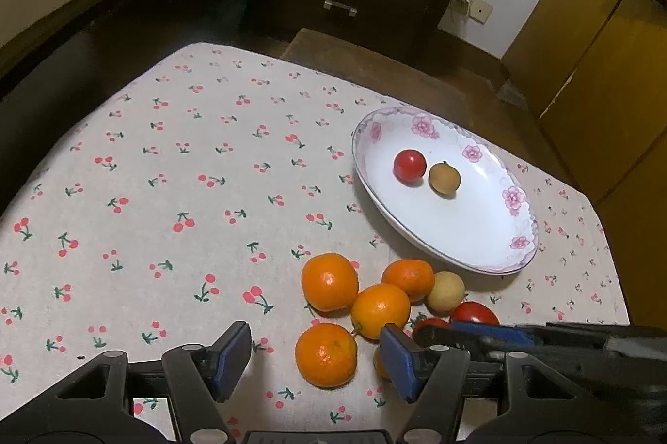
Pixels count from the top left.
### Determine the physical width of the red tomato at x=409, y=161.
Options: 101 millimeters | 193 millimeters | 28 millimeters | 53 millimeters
28 millimeters

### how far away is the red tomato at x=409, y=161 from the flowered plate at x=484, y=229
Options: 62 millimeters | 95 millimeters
95 millimeters

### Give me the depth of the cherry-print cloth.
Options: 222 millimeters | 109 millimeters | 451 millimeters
222 millimeters

